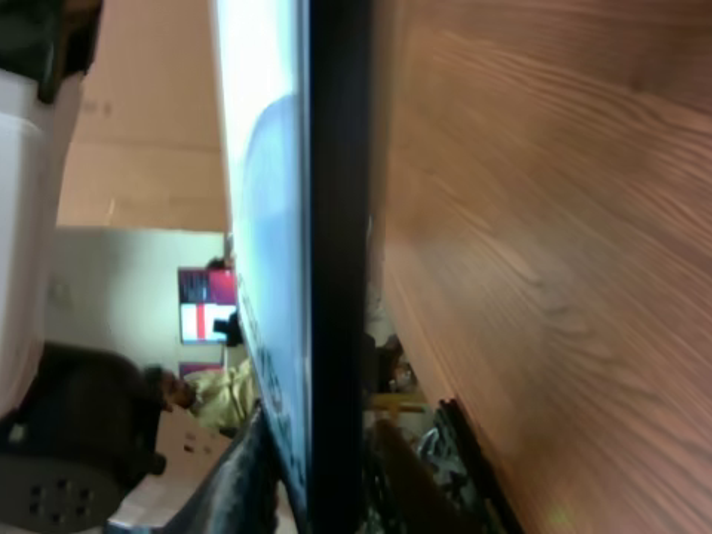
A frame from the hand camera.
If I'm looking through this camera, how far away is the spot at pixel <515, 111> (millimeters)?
453 mm
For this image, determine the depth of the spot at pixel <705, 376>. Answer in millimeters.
276 mm
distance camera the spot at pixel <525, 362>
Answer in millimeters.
432 mm
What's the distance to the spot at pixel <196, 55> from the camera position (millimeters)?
715 mm
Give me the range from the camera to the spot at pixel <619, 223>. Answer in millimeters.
335 mm
